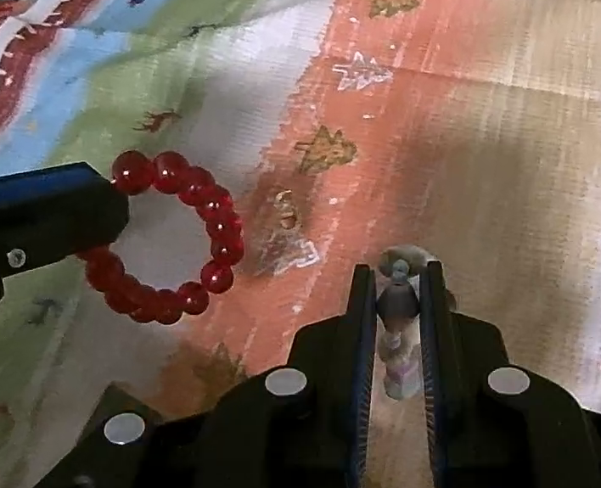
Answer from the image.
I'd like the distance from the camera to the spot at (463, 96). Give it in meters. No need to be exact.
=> 0.31 meters.
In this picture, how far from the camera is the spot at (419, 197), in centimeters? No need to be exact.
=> 29 centimeters.
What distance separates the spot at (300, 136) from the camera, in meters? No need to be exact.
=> 0.33 meters.
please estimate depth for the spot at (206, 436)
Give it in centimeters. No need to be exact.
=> 7 centimeters.
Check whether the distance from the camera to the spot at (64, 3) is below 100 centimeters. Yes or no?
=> Yes.
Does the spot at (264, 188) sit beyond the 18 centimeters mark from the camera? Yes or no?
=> Yes.
